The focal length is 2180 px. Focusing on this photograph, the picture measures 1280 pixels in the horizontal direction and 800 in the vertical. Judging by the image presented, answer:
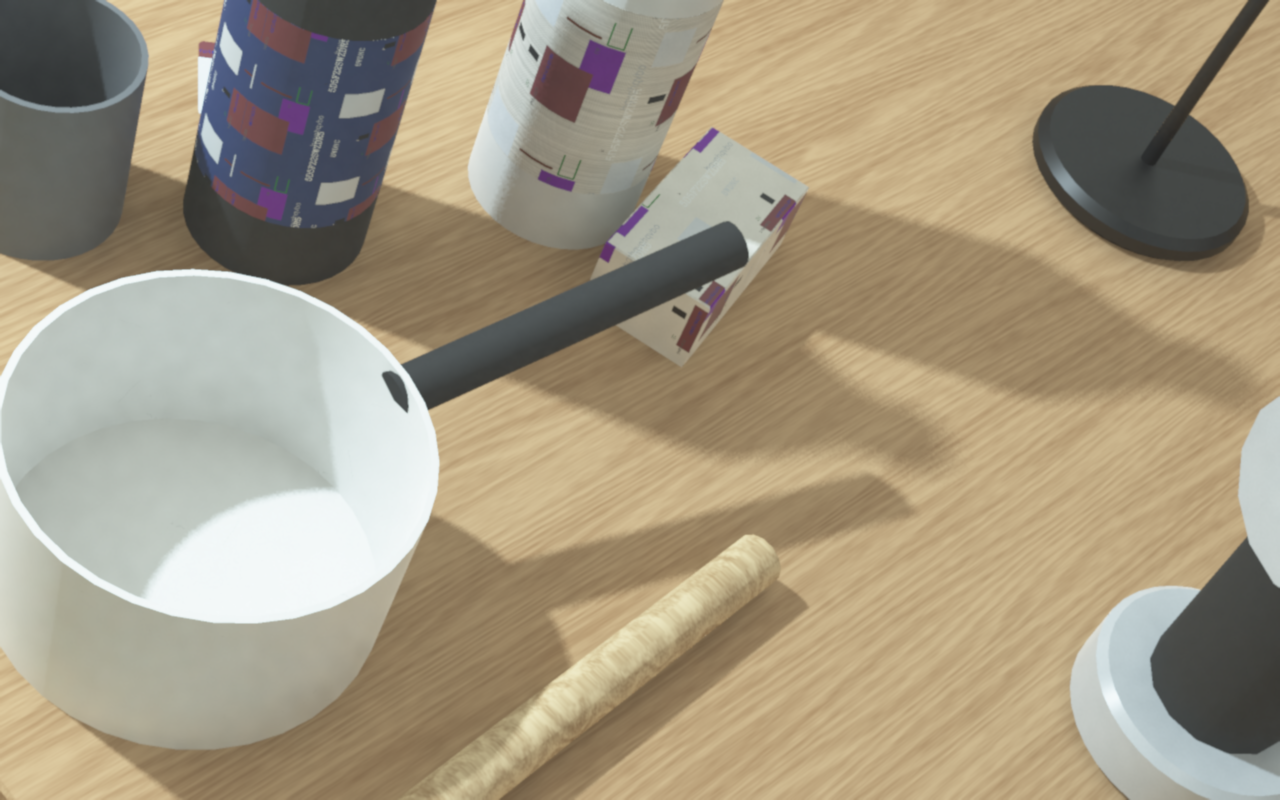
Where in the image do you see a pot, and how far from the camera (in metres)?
(240, 487), 0.935 metres

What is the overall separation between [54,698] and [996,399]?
50.4 cm

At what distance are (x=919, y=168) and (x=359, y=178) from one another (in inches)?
14.45

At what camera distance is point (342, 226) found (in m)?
1.004

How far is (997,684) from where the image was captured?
99.7cm

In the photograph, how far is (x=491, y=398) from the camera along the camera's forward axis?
3.329 ft

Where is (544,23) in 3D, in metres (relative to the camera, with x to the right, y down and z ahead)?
(-0.044, -0.173, 1.004)

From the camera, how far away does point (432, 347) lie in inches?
40.30

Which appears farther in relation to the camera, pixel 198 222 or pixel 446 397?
pixel 198 222

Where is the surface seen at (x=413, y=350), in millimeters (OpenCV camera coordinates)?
(-106, -23, 1019)

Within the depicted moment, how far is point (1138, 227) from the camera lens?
47.69 inches

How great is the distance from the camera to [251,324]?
90.6 cm

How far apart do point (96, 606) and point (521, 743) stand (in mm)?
182

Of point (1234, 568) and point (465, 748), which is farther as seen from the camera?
point (1234, 568)

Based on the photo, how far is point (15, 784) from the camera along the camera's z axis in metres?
0.823

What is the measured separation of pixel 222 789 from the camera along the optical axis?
84.7 cm

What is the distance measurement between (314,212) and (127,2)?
0.672ft

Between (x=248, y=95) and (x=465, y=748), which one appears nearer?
(x=465, y=748)
